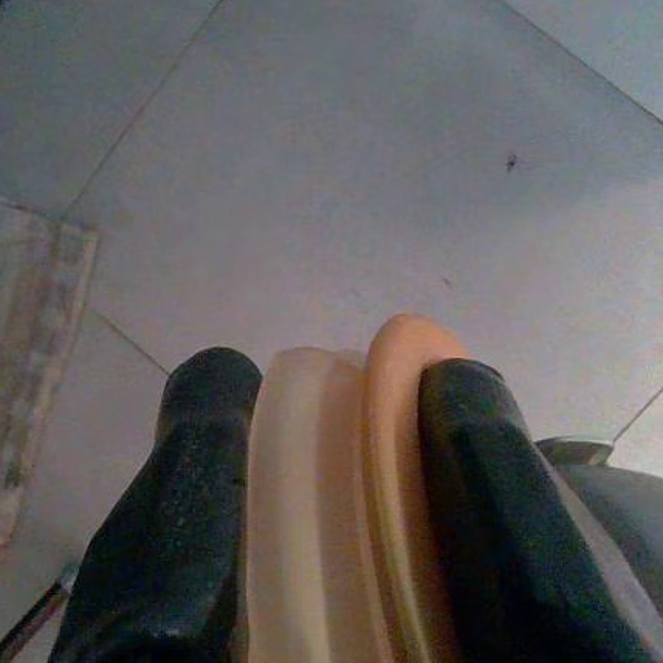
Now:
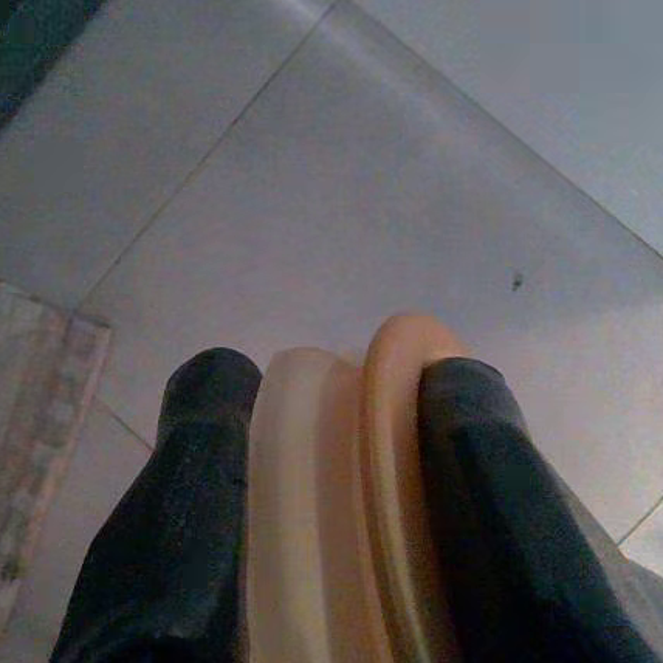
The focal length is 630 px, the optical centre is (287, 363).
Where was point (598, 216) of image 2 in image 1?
[597, 85]
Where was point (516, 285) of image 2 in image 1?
[510, 166]
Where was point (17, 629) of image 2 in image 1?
[24, 537]
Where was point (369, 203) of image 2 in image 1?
[355, 88]
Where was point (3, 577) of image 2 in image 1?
[7, 484]
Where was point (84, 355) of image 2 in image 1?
[73, 262]
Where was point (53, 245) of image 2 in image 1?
[37, 151]
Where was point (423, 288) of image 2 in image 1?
[414, 175]
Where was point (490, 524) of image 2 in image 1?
on the gripper
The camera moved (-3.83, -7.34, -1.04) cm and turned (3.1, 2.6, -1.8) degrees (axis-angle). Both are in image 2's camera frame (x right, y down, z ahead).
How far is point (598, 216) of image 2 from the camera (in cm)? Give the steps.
Match in image 1: (597, 85)
Lens distortion: small
Without the rotation = (597, 85) rotated by (-3.1, -2.6, 1.8) degrees = (564, 139)
Shift in y = 139 − 216 = -77 px
Pixels from centre = 139 − 363 = -224 px
Depth = (focal length × move down − pixels from centre × move ahead) / shift = (630 × (-7.34) − (-224) × (-1.04)) / (-77) = (-4624.2 − 232.96) / (-77) = -4857.16 / (-77) = 63.1 cm
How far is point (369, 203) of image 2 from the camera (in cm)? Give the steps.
Match in image 1: (355, 88)
Lens distortion: small
Without the rotation = (355, 88) rotated by (-3.1, -2.6, 1.8) degrees = (333, 130)
Shift in y = 130 − 203 = -73 px
Pixels from centre = 130 − 363 = -233 px
Depth = (focal length × move down − pixels from centre × move ahead) / shift = (630 × (-7.34) − (-233) × (-1.04)) / (-73) = (-4624.2 − 242.32) / (-73) = -4866.52 / (-73) = 66.7 cm
